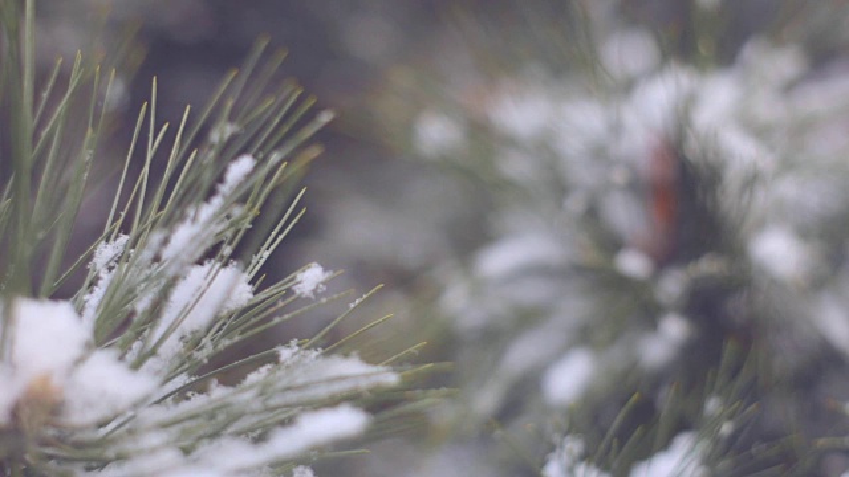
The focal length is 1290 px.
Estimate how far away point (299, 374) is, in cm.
31.1
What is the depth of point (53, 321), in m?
0.283
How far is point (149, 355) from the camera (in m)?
0.314
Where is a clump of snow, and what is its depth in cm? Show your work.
Position in the image: (285, 440)
Edges: (199, 461), (369, 416)
Size in pixels = √((369 − 199)² + (461 − 416)²) = 176 px
Real size ≈ 4.0 cm
Distance = focal length × real size / size in pixels = 1290 × 4.0 / 176 = 29.3 cm
